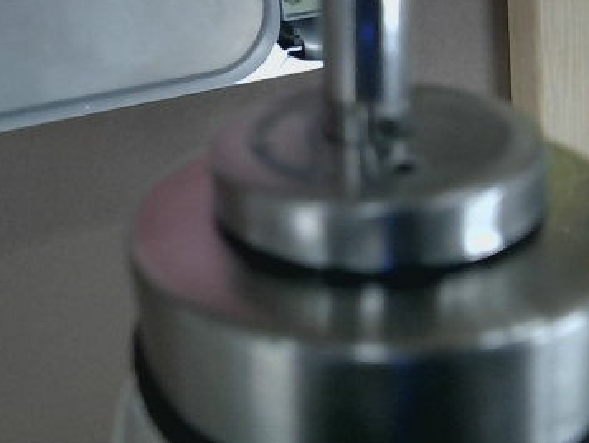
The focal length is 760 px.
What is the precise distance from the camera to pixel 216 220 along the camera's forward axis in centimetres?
18.0

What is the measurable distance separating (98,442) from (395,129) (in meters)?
0.178

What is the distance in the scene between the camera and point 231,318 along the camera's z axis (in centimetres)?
14.8

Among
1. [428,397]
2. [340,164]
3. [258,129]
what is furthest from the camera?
[258,129]

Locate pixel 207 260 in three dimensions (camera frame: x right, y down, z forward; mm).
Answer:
(-19, 8, 168)

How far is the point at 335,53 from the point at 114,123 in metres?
0.121

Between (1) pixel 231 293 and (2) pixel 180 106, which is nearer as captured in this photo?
(1) pixel 231 293

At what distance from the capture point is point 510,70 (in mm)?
320

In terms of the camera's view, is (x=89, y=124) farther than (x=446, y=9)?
No

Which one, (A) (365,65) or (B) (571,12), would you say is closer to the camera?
(A) (365,65)

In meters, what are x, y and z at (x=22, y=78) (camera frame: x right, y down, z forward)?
(-0.072, -0.038, 0.201)

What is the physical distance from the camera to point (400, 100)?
16.7 cm

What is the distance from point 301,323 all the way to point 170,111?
0.137 m

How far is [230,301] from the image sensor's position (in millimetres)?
152

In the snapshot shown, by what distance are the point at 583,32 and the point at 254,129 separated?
18.7 cm

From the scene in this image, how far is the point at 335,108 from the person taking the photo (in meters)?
0.164

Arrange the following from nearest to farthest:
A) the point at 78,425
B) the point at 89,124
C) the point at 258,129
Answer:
1. the point at 258,129
2. the point at 89,124
3. the point at 78,425

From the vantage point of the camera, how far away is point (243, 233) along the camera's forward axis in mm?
167

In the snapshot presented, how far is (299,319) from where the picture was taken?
145 mm

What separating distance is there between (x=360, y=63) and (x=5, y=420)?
0.610ft

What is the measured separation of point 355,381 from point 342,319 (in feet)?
0.038

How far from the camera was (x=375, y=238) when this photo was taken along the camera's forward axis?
15.2 centimetres

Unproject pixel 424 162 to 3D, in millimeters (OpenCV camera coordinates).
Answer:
(29, -13, 169)
